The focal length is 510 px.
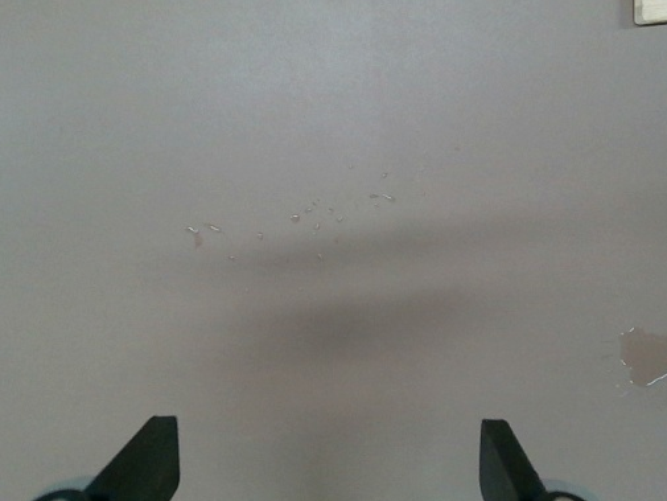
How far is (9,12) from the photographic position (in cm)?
49.3

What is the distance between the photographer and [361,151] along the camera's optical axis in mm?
508

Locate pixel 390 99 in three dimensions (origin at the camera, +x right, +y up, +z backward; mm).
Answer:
(56, 147, -494)

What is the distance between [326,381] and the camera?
572mm

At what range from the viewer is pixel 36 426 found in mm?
603

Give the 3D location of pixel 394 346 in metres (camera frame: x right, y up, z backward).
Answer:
(0.067, -0.105, -0.558)

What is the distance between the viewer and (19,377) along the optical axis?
0.589 meters

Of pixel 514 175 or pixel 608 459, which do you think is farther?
pixel 608 459

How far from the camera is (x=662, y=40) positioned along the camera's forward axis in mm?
467

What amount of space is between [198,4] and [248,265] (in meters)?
0.257

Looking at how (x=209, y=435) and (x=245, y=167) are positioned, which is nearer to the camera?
(x=245, y=167)

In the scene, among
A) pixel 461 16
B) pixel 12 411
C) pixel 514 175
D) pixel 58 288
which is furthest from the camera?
pixel 12 411

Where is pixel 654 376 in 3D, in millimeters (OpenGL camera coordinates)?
(359, -141, -552)

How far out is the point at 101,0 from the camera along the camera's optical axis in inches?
19.13

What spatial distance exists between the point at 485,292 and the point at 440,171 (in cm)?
13.9

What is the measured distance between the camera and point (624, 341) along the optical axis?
1.783ft

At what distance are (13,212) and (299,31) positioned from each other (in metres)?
0.346

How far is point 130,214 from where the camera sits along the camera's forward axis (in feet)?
1.759

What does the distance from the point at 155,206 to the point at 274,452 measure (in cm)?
30.6

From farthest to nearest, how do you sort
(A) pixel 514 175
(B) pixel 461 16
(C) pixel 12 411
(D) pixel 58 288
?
(C) pixel 12 411
(D) pixel 58 288
(A) pixel 514 175
(B) pixel 461 16

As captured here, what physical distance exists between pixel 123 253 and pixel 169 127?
14.1 centimetres

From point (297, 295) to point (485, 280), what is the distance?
199mm

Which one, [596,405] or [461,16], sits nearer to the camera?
[461,16]
